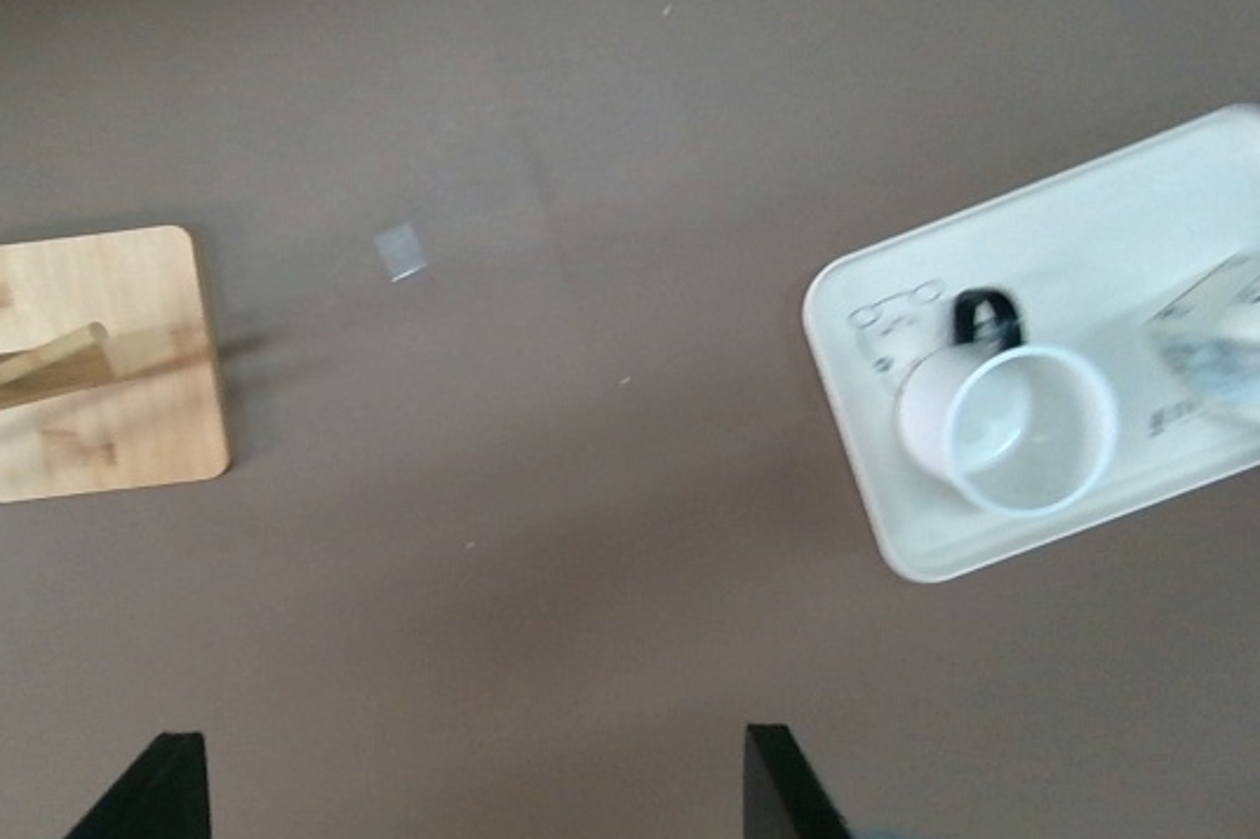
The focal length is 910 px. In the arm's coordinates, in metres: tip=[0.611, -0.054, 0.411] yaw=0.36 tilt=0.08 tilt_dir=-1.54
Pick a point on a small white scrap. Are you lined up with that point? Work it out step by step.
Small white scrap: at (398, 243)
Spot straight below the gripper: (539, 396)
Offset right in the picture: about -0.086 m
Offset up in the picture: about 0.097 m
Picture right, in the arm's axes = (cos(yaw), sin(yaw)) = (cos(0.36), sin(0.36)) = (0.936, 0.352)
Picture up, in the arm's axes = (-sin(yaw), cos(yaw)) = (-0.352, 0.936)
Move = offset right * picture right + offset up * picture up = -0.086 * (0.936, 0.352) + 0.097 * (-0.352, 0.936) = (-0.115, 0.061) m
New position = tip + move = (0.611, -0.054) + (-0.115, 0.061) = (0.496, 0.007) m
Distance to move = sqrt((-0.115)^2 + 0.061^2) = 0.130 m
Lined up (within 0.02 m)? 0.130 >= 0.02, so no
